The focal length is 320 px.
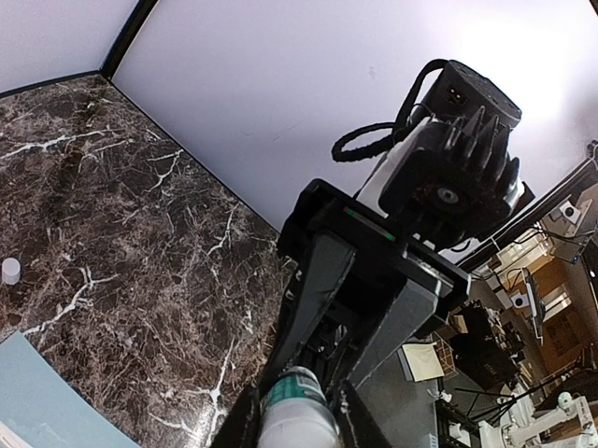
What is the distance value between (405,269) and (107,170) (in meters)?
0.511

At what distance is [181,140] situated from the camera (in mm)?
735

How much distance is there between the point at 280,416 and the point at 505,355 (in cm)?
385.7

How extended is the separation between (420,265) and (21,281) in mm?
404

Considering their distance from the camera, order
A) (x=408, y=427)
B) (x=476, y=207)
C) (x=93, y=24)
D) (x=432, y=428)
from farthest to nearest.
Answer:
(x=432, y=428)
(x=408, y=427)
(x=93, y=24)
(x=476, y=207)

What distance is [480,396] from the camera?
2.897 metres

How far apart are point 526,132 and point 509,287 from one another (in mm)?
438

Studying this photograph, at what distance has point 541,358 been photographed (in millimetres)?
3774

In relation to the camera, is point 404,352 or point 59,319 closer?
point 59,319

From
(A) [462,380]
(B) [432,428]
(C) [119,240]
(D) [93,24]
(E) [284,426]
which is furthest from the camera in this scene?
(A) [462,380]

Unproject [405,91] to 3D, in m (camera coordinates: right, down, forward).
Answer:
(0.236, -0.274, 0.592)

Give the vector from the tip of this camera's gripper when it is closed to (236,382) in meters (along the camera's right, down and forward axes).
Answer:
(-0.080, 0.169, 0.323)

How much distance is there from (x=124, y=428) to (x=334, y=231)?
1.067 feet

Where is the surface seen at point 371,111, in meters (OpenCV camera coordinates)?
(0.167, -0.237, 0.627)

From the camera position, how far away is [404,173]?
9.5 centimetres

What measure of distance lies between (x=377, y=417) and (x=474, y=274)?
448 millimetres

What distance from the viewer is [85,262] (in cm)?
36.1

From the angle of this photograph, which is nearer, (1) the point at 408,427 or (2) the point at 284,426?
(2) the point at 284,426

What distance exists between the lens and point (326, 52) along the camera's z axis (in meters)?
0.587

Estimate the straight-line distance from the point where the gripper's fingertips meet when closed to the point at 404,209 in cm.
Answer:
7.4

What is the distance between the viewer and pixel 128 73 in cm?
68.2

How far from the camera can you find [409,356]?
2.545ft

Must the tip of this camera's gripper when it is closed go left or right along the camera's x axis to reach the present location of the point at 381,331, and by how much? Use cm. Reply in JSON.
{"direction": "right", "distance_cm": 3.6}

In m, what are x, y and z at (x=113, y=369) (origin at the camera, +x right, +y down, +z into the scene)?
(-0.206, 0.167, 0.307)

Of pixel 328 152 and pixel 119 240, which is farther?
pixel 328 152

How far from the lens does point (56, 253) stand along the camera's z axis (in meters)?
0.335

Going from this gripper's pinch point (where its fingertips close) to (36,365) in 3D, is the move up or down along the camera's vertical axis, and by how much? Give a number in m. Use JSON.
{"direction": "down", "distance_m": 0.094}
